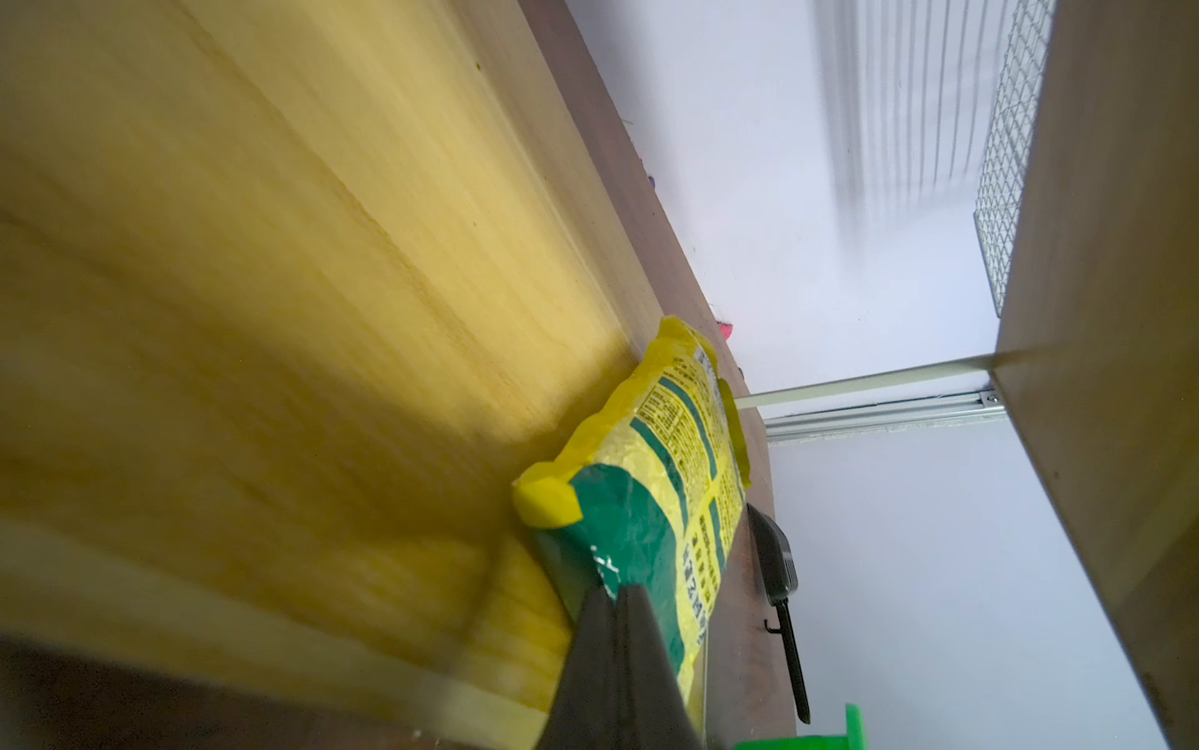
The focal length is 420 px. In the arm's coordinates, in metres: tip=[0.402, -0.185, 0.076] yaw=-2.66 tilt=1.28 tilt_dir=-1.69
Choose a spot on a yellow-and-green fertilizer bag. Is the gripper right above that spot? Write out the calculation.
Yellow-and-green fertilizer bag: pixel (630, 509)
Going straight down, the gripper lands at: (511, 605)
Gap right in the image ~ 0.017 m
Gap up in the image ~ 0.022 m
Image right, in the arm's axes = (cos(yaw), sin(yaw)) = (cos(-2.66), sin(-2.66)) = (-0.886, -0.463)
Image up, in the arm's axes = (-sin(yaw), cos(yaw)) = (0.463, -0.886)
Move = gap right * image right + gap up * image up = 0.017 * (-0.886, -0.463) + 0.022 * (0.463, -0.886) = (-0.005, -0.027) m
New position = tip + move = (0.402, -0.185) + (-0.005, -0.027) = (0.397, -0.212) m
Length of the move = sqrt((-0.005)**2 + (-0.027)**2) = 0.027 m
Lined up (within 0.02 m)? 0.027 >= 0.02, so no
